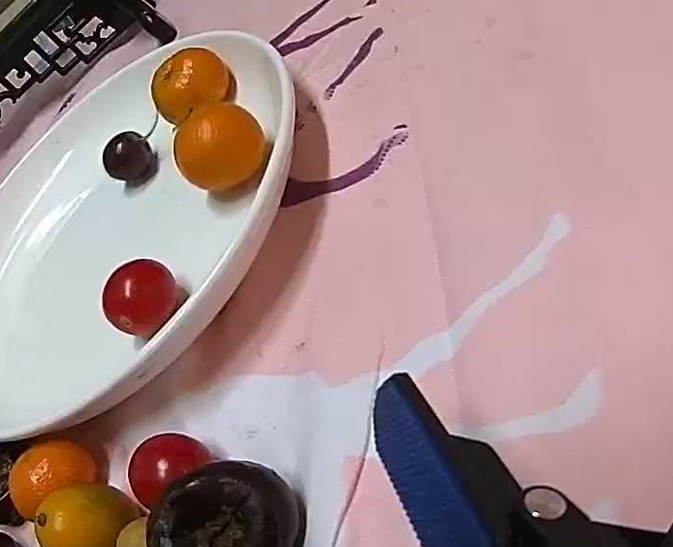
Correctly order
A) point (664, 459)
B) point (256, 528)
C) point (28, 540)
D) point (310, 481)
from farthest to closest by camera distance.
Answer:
1. point (28, 540)
2. point (310, 481)
3. point (256, 528)
4. point (664, 459)

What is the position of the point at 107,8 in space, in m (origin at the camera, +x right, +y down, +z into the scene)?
(-0.202, -0.245, 0.479)

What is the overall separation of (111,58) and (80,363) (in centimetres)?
35.5

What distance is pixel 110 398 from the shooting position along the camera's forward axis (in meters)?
0.20

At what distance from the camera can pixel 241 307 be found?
23.5 cm

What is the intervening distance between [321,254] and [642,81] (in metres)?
0.14

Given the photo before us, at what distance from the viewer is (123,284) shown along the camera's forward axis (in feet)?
0.74

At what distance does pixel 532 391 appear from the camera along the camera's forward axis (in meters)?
0.16

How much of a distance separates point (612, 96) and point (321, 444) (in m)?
0.15

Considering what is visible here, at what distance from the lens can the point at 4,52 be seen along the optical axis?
1.499ft

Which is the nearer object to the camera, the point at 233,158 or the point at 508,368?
the point at 508,368

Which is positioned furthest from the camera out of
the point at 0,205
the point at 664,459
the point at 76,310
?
the point at 0,205

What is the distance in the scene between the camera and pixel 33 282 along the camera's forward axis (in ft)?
1.06

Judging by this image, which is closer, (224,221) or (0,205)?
(224,221)

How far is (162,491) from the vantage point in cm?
16.2

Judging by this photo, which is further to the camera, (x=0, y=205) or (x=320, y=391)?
(x=0, y=205)

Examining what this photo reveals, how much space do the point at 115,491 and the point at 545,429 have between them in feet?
0.46

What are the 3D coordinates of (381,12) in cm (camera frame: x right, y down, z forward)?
(2.9, -13.6, 29.5)

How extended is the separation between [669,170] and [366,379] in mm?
116

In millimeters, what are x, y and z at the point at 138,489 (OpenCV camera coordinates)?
(-62, 73, 181)

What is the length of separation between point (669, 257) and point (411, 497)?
0.10m

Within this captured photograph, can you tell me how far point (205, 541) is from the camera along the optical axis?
0.504 feet

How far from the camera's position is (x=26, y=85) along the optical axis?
1.599 feet
